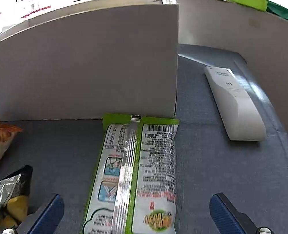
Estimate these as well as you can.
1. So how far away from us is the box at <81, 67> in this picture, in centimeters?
14.9cm
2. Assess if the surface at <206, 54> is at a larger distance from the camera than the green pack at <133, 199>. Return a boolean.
true
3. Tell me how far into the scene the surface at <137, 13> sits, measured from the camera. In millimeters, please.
115mm
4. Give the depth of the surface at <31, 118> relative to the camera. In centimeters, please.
20.1cm
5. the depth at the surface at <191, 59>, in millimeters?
303mm
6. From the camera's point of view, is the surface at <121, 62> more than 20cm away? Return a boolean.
false
